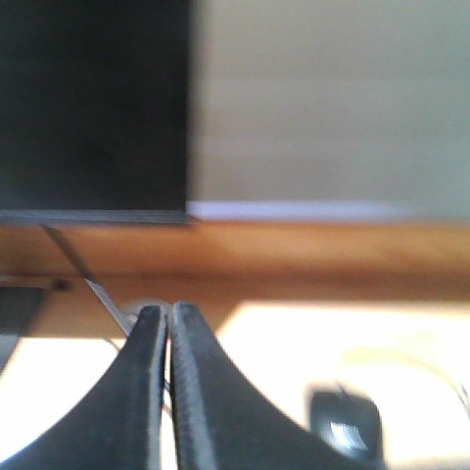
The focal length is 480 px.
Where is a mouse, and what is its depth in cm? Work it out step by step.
Location: (345, 418)
Edges: (309, 425), (381, 425)
Span in the image = 381 − 309 = 72 px
True span ≈ 5.7 cm
Distance = focal length × true span / span in the image = 480 × 5.7 / 72 = 38.0 cm
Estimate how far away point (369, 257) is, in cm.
64.7
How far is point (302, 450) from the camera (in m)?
0.062
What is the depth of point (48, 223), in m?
0.449
